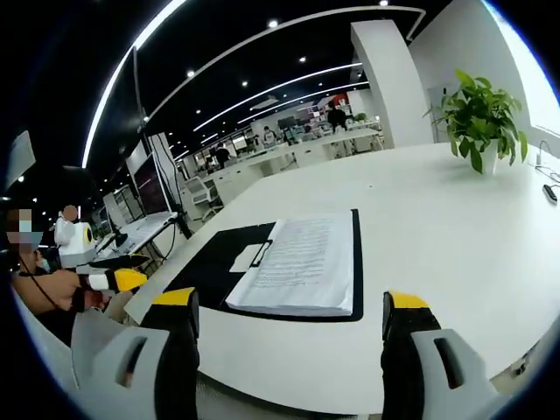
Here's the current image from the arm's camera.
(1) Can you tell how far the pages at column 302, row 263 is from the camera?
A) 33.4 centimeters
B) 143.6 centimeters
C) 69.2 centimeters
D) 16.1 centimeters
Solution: A)
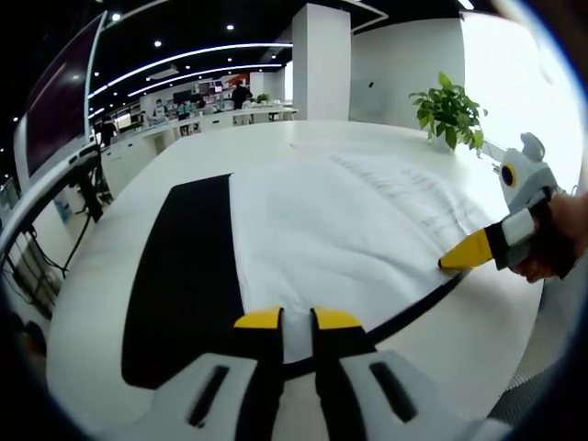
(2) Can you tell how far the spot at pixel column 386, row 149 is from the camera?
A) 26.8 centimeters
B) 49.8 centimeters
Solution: B)
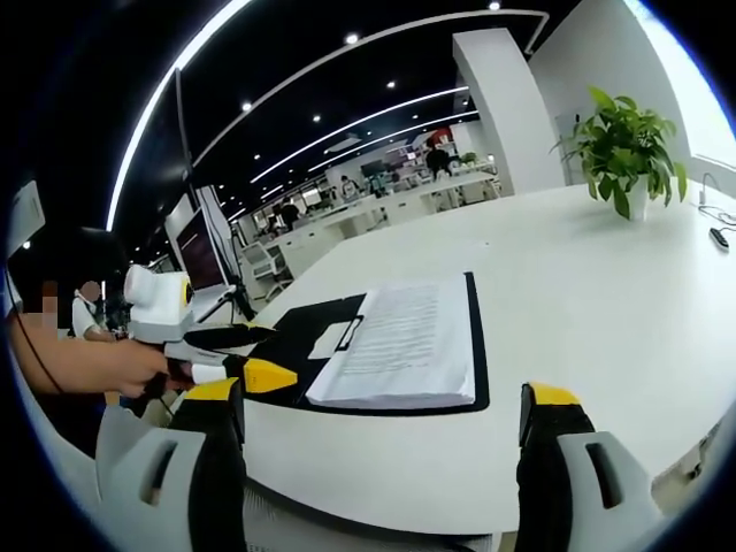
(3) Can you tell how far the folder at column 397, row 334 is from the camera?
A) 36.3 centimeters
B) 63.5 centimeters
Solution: A)
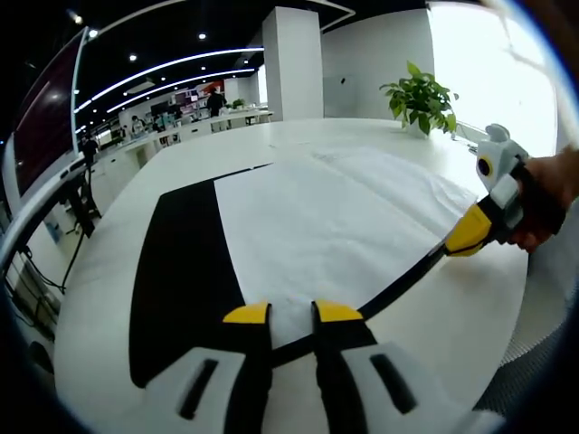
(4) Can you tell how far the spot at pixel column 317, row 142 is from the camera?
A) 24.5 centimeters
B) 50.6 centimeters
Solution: B)
